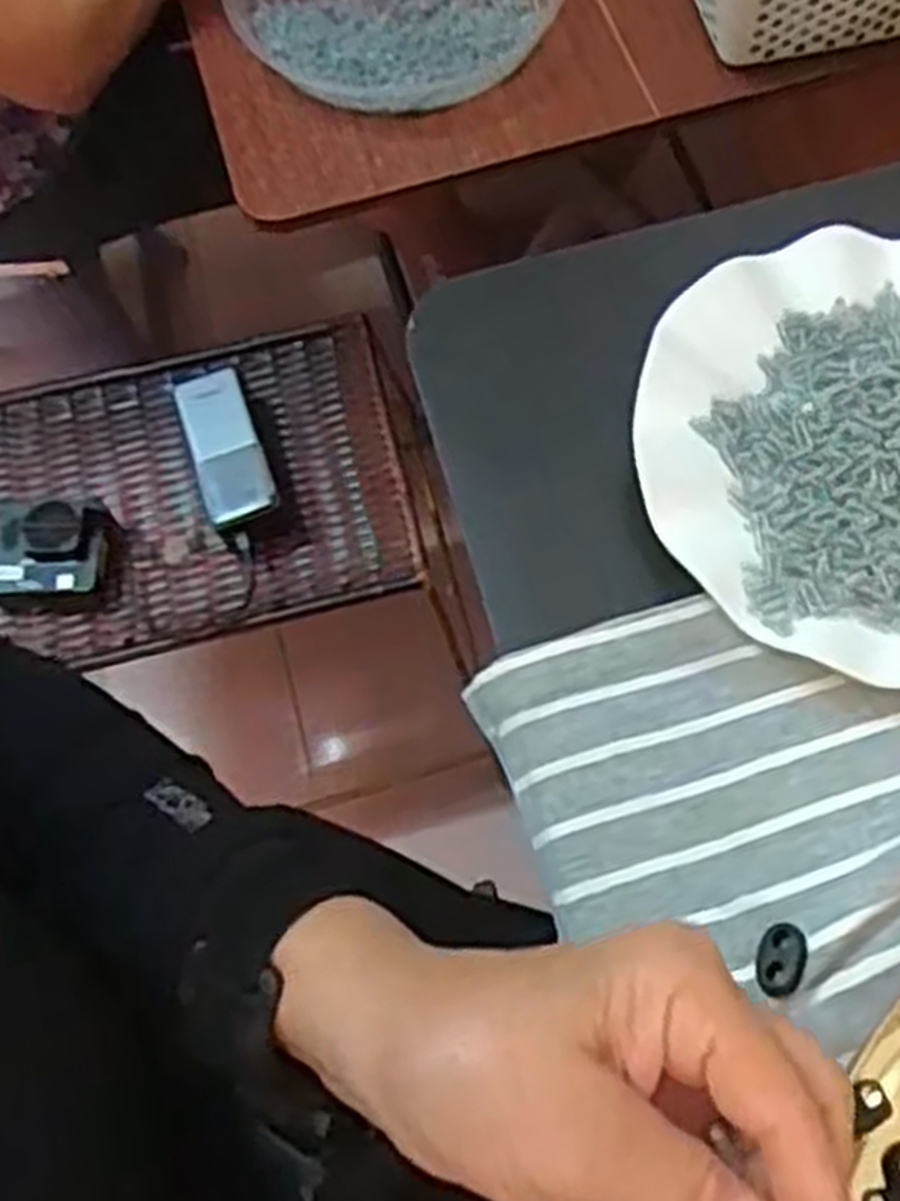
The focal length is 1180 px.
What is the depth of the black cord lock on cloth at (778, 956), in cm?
36.6
